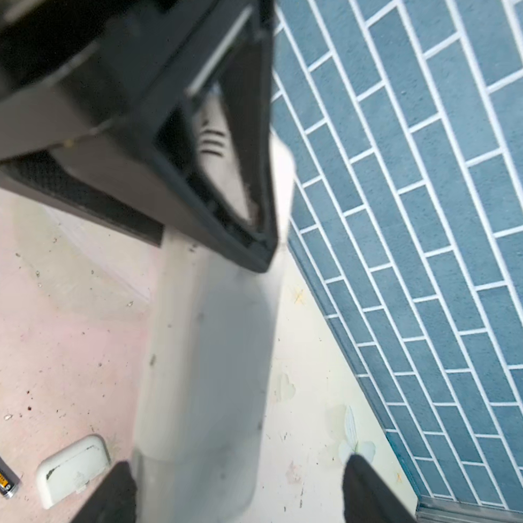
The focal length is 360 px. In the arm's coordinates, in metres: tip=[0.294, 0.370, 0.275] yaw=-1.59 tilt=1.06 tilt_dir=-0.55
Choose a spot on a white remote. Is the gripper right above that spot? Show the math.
White remote: at (213, 368)
Spot straight below the gripper: (195, 473)
Error right in the image ≈ -0.001 m
Error up in the image ≈ 0.027 m
Image right, in the arm's axes = (cos(yaw), sin(yaw)) = (cos(-1.59), sin(-1.59)) = (-0.019, -1.000)
Image up, in the arm's axes = (-sin(yaw), cos(yaw)) = (1.000, -0.019)
Move = error right × image right + error up × image up = -0.001 × (-0.019, -1.000) + 0.027 × (1.000, -0.019) = (0.027, 0.000) m
Target = tip + move = (0.294, 0.370) + (0.027, 0.000) = (0.321, 0.370) m
Distance to move = √(0.027² + 0.000²) = 0.027 m
Lined up (within 0.02 m)? 0.027 ≥ 0.02, so no
